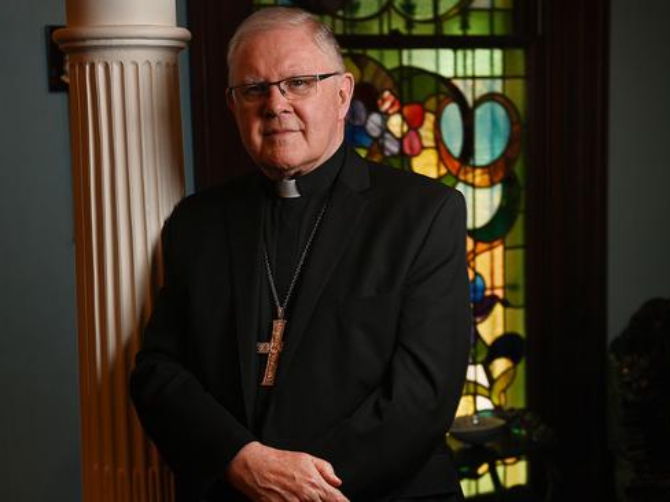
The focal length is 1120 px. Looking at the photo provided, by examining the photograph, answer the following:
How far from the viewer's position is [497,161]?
4871 mm

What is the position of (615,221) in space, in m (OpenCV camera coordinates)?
(1.23, -0.13, 4.97)

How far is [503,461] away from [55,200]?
7.51 feet

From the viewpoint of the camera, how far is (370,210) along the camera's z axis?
7.52 ft

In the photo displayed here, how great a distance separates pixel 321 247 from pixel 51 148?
7.23 feet

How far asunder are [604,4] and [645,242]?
105 cm

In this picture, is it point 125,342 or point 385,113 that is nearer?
point 125,342

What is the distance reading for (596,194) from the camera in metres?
4.92

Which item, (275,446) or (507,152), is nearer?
(275,446)

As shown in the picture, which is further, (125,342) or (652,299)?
(652,299)

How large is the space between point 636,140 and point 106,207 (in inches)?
126

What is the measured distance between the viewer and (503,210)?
16.1 feet

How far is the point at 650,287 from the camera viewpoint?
16.6ft

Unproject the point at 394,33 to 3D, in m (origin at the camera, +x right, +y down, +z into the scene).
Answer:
(0.25, -0.90, 4.65)

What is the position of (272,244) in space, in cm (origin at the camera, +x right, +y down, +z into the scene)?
(-13, -1, 237)

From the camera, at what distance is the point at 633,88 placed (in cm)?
493

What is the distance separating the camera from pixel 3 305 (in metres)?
4.16

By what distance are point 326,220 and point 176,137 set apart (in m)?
0.40

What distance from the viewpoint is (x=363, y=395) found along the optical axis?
85.6 inches

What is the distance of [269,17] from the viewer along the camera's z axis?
217cm

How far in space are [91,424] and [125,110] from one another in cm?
70
